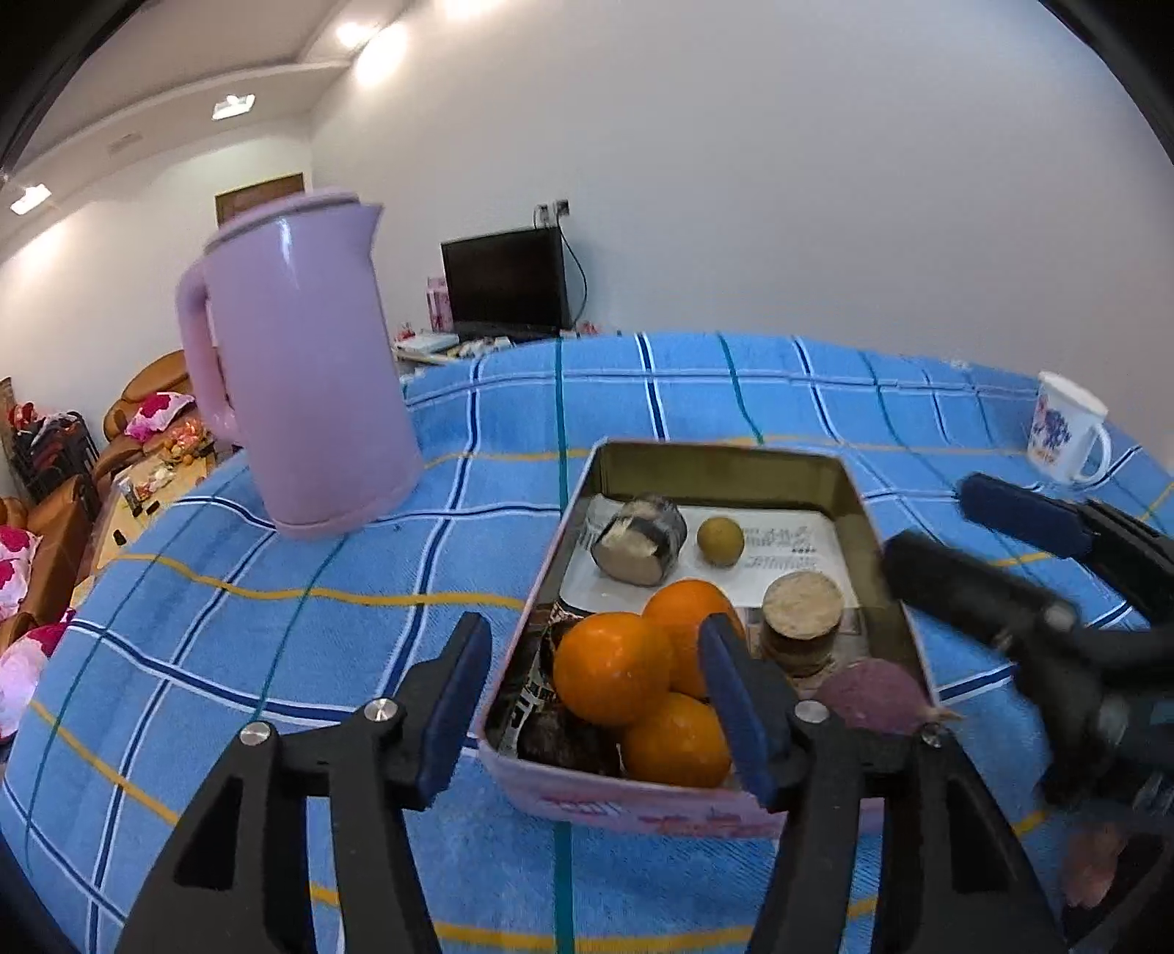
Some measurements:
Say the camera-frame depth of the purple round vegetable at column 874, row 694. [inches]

4.4

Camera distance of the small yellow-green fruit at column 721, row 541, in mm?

228

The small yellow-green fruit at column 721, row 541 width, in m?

0.026

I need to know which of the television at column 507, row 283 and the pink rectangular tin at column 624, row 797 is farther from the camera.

television

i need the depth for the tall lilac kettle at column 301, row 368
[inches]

8.9

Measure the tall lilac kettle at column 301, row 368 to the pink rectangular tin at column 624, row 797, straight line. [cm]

27.8

